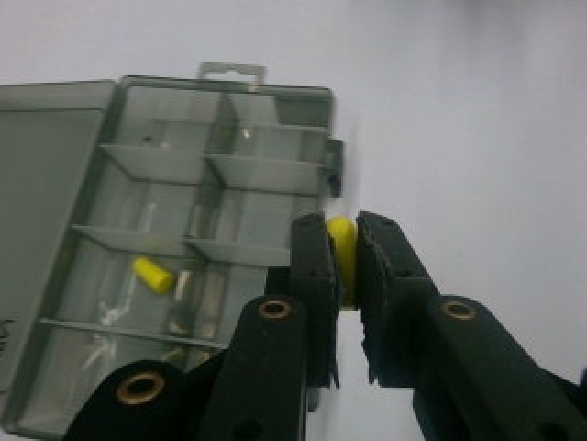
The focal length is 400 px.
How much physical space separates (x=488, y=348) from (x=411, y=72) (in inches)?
10.23

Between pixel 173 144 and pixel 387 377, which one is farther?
pixel 173 144

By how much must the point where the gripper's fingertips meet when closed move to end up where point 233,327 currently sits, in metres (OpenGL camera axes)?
(-0.047, -0.054, -0.116)

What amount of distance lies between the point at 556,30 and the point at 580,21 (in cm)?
2.0

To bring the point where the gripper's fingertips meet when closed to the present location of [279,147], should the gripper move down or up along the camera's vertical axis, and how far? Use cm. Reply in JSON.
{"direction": "up", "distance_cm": 5.6}

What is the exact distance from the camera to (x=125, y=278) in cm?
24.3

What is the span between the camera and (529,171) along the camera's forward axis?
0.815ft

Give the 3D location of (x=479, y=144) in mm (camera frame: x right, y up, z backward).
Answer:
(123, 50, -257)

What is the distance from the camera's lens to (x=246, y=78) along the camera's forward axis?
25.0cm

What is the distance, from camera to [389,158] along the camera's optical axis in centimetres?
25.9

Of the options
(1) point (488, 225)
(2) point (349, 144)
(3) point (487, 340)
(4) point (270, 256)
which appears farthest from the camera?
(2) point (349, 144)

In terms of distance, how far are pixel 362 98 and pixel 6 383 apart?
27.0cm

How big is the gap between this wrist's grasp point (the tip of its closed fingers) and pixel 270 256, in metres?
0.101

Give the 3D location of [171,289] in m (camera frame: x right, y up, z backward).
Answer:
(-0.072, -0.041, -0.239)

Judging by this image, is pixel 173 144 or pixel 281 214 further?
pixel 173 144

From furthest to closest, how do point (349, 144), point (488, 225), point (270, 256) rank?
1. point (349, 144)
2. point (488, 225)
3. point (270, 256)

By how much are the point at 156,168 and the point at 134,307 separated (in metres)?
0.084

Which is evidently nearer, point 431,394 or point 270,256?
point 431,394

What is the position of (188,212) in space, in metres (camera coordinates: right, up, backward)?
(-0.067, 0.005, -0.256)

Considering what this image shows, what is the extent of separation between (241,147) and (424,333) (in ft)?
0.714

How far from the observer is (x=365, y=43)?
293mm

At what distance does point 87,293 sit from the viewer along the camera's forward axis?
0.235m

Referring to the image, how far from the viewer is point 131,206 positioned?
0.853 ft

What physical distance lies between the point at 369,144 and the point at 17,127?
246mm

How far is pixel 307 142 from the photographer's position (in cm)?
26.6

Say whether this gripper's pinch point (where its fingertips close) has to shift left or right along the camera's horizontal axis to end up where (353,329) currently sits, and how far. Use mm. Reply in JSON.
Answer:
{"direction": "right", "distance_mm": 21}

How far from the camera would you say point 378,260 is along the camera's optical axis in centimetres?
8.2
